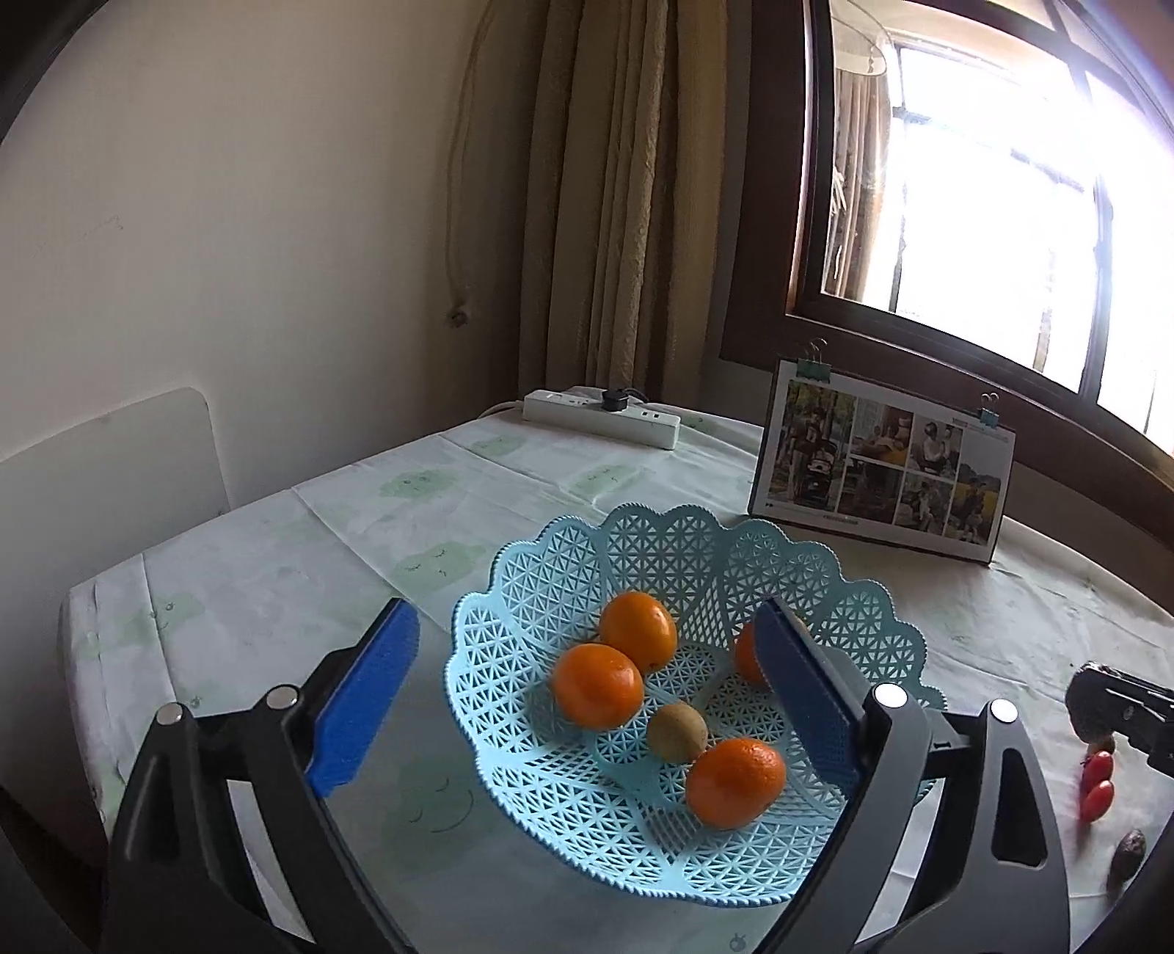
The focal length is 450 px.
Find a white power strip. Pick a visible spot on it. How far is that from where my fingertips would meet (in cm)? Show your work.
Where the fingertips would meet: pixel (581, 598), depth ≈ 13.1 cm
White power strip: pixel (654, 428), depth ≈ 50.1 cm
Ahead = object depth - fingertip depth = 50.1 - 13.1 = 37.0 cm
Right of the fingertips ≈ 8.1 cm
Down from the fingertips ≈ -9.3 cm
Total distance = sqrt(ahead^2 + right^2 + down^2) = sqrt(37.0^2 + 8.1^2 + (-9.3)^2) = 39.0 cm
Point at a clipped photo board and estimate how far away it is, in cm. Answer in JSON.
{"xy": [858, 459], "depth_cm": 35.2}
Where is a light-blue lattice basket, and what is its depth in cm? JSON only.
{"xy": [593, 796], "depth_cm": 14.4}
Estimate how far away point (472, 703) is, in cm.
14.7
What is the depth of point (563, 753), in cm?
16.3
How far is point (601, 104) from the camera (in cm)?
61.9
